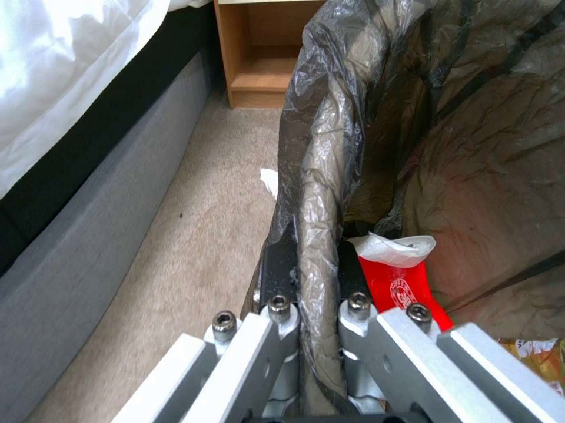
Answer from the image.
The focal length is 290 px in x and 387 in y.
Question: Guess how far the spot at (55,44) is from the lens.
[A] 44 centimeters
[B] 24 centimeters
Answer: [A] 44 centimeters

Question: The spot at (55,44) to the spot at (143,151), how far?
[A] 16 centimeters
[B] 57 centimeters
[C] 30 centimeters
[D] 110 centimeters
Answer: [C] 30 centimeters

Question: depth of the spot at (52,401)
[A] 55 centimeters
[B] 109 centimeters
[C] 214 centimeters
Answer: [A] 55 centimeters

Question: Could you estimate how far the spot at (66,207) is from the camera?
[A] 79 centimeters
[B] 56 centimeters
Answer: [B] 56 centimeters

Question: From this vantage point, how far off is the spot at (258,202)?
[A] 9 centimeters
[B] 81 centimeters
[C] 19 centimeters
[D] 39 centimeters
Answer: [B] 81 centimeters

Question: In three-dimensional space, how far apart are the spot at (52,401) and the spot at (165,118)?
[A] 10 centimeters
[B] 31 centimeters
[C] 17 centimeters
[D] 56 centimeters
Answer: [D] 56 centimeters

